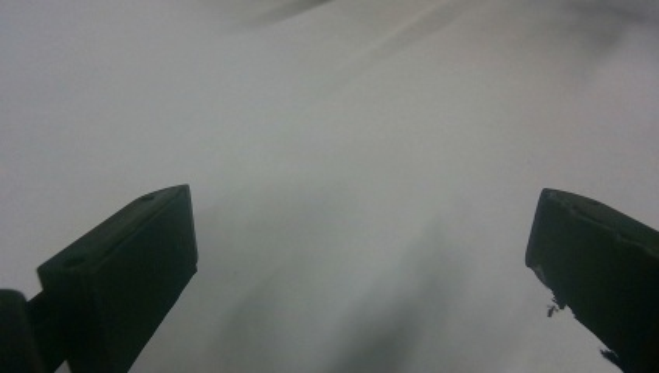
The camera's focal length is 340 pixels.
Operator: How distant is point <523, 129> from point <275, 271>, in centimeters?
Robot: 16.2 centimeters.
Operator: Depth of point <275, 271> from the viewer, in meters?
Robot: 0.127 meters.
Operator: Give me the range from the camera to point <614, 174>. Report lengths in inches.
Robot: 7.3 inches.
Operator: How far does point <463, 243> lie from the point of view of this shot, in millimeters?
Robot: 146 millimeters.
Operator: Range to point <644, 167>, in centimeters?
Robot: 19.2 centimeters.
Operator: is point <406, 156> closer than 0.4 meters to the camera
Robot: Yes.
